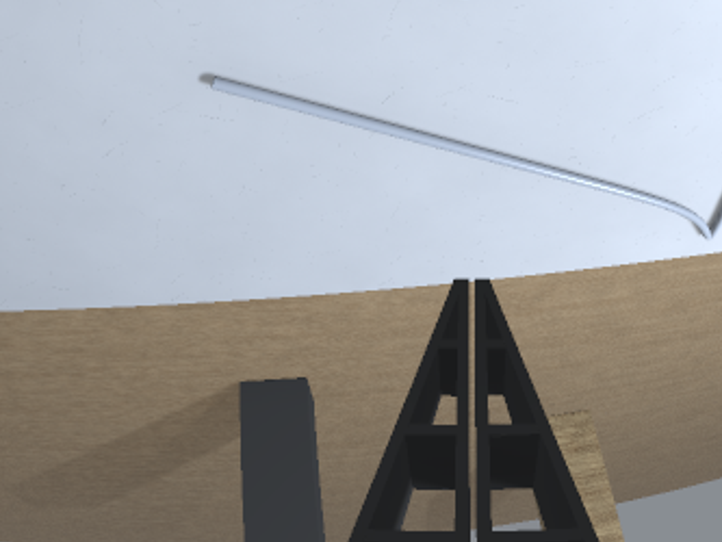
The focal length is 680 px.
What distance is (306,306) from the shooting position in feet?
5.604

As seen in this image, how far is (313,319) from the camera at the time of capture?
5.790 ft

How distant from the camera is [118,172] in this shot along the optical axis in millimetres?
383

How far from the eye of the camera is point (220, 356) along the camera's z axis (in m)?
1.912

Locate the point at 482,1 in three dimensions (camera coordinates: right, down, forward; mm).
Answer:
(55, -127, 298)

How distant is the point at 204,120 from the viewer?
354 mm

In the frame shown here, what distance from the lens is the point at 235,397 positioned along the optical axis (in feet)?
7.088

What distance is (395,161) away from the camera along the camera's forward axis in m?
0.390

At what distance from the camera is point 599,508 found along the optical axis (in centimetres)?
233.1

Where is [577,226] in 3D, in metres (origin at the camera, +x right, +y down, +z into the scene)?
(0.152, -0.030, 0.457)

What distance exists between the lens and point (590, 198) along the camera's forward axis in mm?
431
